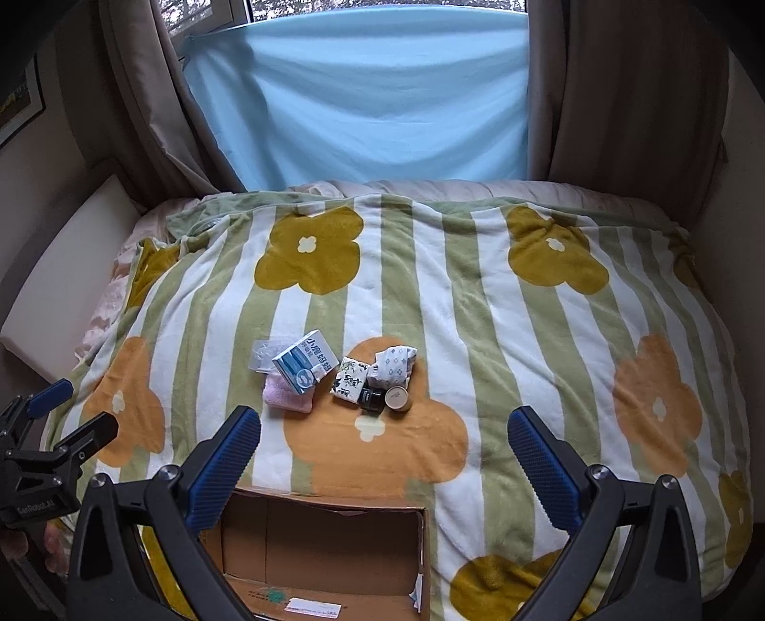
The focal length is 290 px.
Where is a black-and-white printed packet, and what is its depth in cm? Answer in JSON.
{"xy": [352, 379], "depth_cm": 43.7}
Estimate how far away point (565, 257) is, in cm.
53.4
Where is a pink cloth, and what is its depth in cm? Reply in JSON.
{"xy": [288, 397], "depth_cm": 42.7}
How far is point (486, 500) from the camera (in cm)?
32.1
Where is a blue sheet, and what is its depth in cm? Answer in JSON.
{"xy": [359, 105], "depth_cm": 72.9}
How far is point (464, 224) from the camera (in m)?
0.62
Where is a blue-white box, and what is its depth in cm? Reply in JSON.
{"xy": [302, 362], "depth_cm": 42.2}
